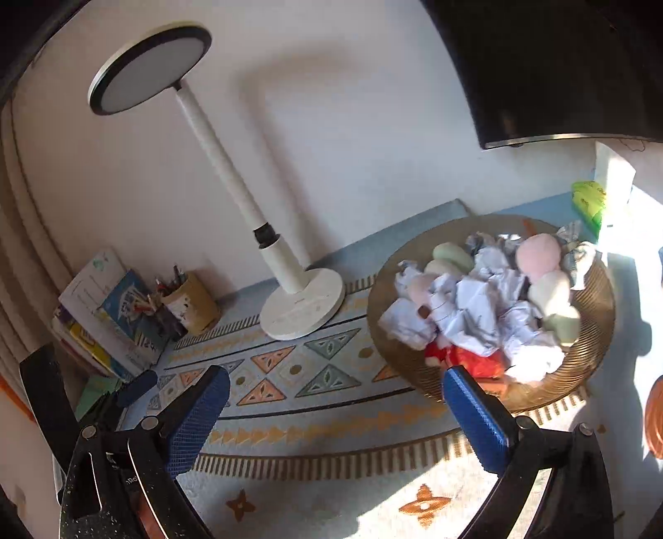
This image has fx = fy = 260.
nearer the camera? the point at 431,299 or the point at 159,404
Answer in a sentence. Comparing how far the point at 431,299 and the point at 159,404 are from the camera, the nearer is the point at 431,299.
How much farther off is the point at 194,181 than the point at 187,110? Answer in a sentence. Depth-wise, the point at 194,181 exceeds the point at 187,110 by 16.5 cm.
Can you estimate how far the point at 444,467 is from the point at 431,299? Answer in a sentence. In the real scene, the point at 431,299 and the point at 444,467 are separated by 16.3 cm, point to point.
